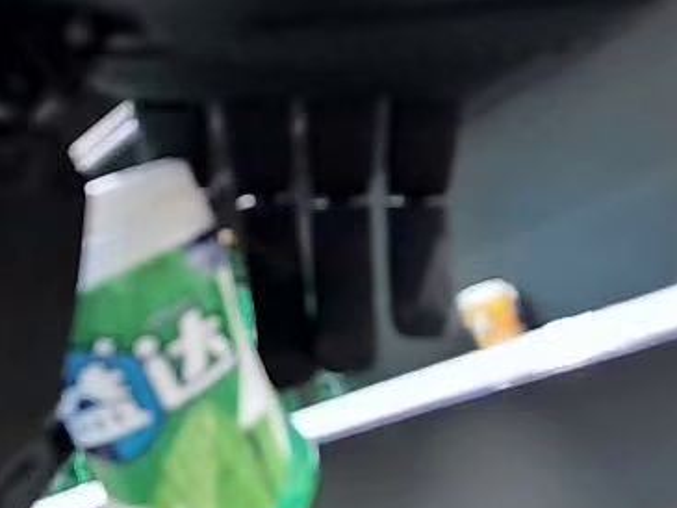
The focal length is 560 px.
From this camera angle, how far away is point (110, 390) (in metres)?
0.08

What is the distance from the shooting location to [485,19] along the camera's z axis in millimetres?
60

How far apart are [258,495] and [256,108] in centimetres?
6.6

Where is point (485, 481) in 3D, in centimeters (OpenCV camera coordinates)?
(15.3, 23.8, 60.8)

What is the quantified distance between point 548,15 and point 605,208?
23.91 inches

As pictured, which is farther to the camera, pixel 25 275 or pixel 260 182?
pixel 260 182

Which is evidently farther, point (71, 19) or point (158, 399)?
point (158, 399)

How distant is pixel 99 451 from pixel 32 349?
3.1 cm

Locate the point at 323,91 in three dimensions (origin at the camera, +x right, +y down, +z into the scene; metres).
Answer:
(-0.002, -0.022, 0.075)

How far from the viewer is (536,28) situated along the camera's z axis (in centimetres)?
6.3

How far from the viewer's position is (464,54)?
0.07 meters

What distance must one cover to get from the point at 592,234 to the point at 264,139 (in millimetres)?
590

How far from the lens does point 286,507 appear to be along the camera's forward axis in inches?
3.92

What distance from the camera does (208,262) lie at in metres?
0.09

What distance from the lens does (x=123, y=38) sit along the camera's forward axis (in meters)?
0.06

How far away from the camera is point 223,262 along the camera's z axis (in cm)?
9.4

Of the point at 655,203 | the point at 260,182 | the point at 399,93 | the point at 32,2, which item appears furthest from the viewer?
the point at 655,203

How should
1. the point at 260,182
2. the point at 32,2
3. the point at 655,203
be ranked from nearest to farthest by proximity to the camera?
1. the point at 32,2
2. the point at 260,182
3. the point at 655,203

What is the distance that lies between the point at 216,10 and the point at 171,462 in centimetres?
6.8

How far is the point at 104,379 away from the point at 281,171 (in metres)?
0.05

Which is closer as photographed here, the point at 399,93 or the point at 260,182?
the point at 399,93

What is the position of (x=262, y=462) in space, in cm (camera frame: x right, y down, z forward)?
(-1.3, 3.5, 9.7)

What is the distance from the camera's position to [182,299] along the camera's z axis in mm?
86
